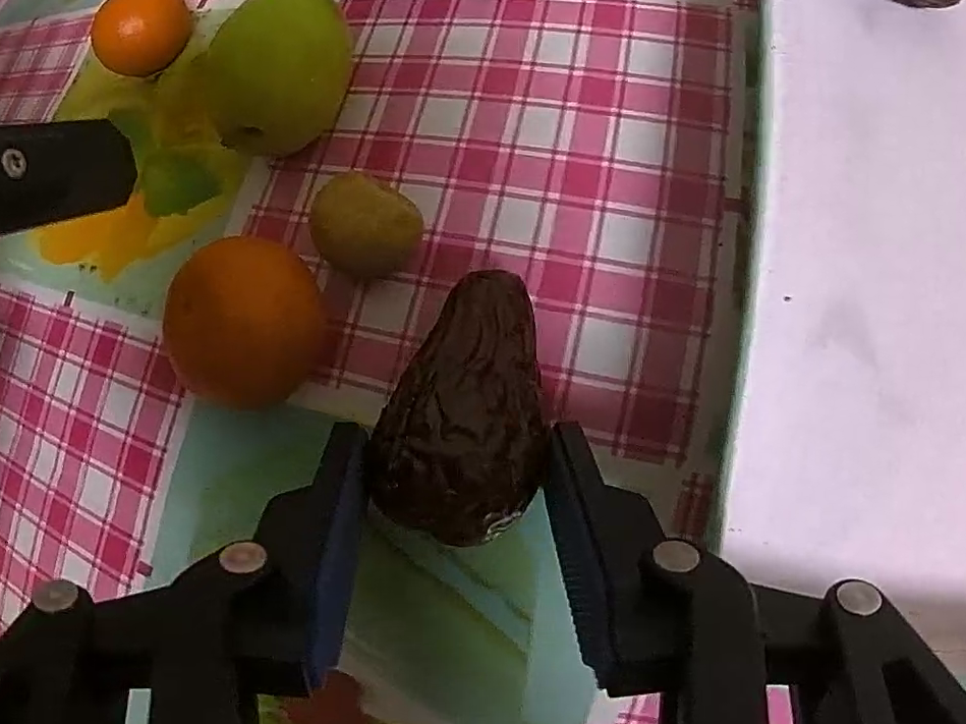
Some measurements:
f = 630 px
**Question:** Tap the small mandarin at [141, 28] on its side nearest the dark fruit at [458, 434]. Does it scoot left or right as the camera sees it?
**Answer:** Left

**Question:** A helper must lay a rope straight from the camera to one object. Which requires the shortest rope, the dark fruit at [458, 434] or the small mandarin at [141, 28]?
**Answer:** The dark fruit

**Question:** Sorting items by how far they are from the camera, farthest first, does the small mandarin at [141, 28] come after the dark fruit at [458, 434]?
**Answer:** No

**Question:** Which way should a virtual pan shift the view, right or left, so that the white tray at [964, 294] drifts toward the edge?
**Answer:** Left

